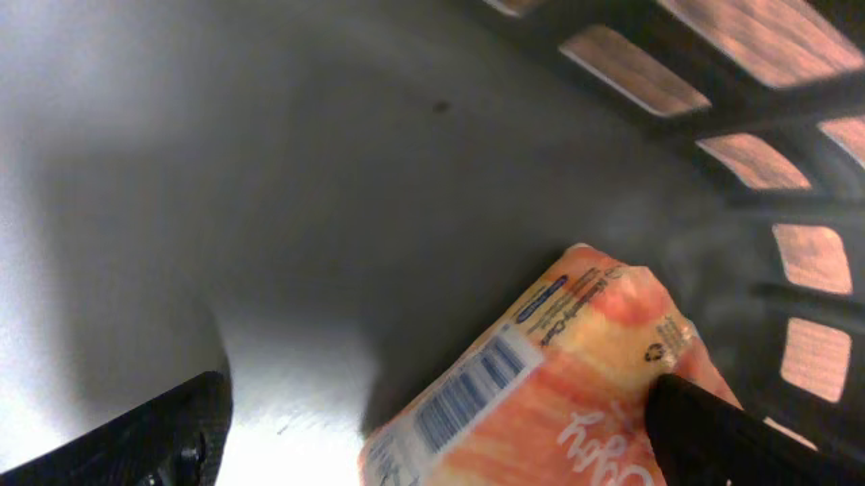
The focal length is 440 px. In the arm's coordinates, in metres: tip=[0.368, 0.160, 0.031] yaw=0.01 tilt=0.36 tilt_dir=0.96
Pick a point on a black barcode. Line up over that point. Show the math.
Black barcode: at (493, 366)
Where the gripper would land: (431, 398)
Offset right in the image ~ 0.013 m
Offset up in the image ~ 0.009 m
Image right, in the arm's axes = (cos(yaw), sin(yaw)) = (cos(0.01), sin(0.01)) = (1.000, 0.010)
Image up, in the arm's axes = (-sin(yaw), cos(yaw)) = (-0.010, 1.000)
Move = offset right * image right + offset up * image up = 0.013 * (1.000, 0.010) + 0.009 * (-0.010, 1.000) = (0.013, 0.009) m
New position = tip + move = (0.368, 0.160) + (0.013, 0.009) = (0.381, 0.169) m
Distance to move = sqrt(0.013**2 + 0.009**2) = 0.016 m
Already lined up (within 0.02 m)? 0.016 < 0.02, so yes
